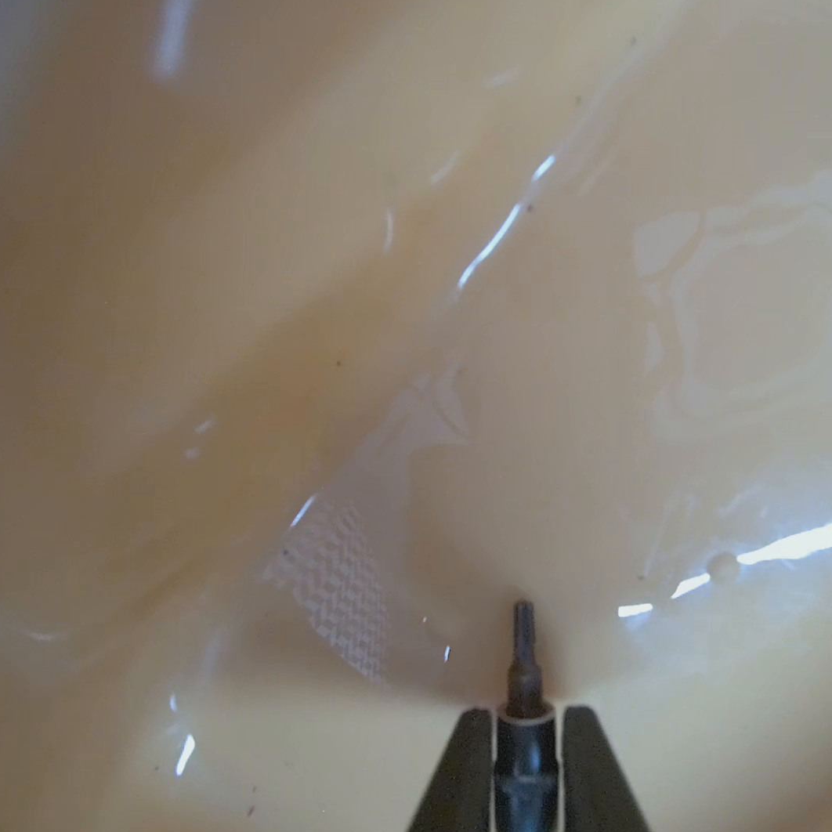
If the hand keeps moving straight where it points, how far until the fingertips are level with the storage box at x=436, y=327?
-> 0.016 meters
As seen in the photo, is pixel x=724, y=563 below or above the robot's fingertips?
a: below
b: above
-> b
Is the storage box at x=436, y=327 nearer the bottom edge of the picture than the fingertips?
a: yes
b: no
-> b
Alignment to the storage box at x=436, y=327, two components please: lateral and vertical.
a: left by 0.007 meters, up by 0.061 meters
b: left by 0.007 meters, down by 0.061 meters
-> a
